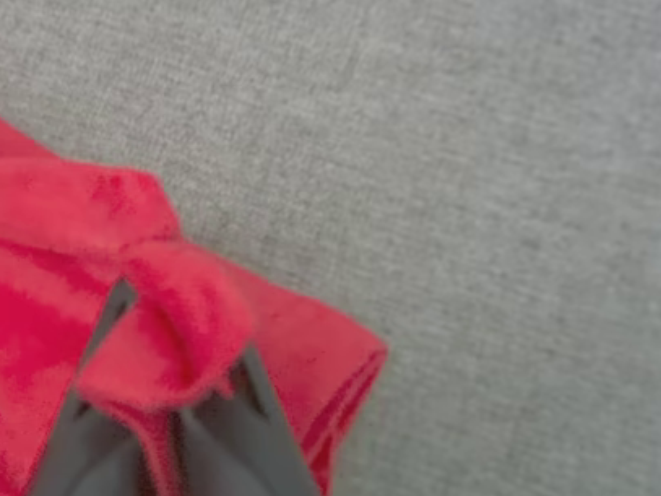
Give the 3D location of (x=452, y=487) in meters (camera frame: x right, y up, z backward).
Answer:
(0.022, -0.045, -0.158)

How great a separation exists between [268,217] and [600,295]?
0.219 feet

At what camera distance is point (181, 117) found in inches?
6.65

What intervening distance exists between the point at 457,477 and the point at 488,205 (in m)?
0.055

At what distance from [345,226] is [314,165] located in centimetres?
1.5

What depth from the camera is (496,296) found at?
0.550ft

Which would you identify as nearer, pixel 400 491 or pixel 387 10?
pixel 400 491

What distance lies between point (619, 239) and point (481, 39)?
51 mm

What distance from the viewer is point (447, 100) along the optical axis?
6.98 inches

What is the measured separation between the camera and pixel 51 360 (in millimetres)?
144

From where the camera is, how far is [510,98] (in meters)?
0.179

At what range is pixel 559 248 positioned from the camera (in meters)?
0.172

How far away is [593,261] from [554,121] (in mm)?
30

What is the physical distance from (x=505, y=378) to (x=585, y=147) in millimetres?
52

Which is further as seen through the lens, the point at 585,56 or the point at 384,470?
the point at 585,56

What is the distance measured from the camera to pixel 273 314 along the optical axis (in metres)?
0.155

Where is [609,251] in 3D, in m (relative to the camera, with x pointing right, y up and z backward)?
(0.054, -0.001, -0.173)

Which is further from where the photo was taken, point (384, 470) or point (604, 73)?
point (604, 73)

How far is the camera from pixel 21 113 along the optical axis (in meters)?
0.165

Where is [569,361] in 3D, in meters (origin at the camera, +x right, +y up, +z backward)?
(0.045, -0.022, -0.166)

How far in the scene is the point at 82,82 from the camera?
169mm
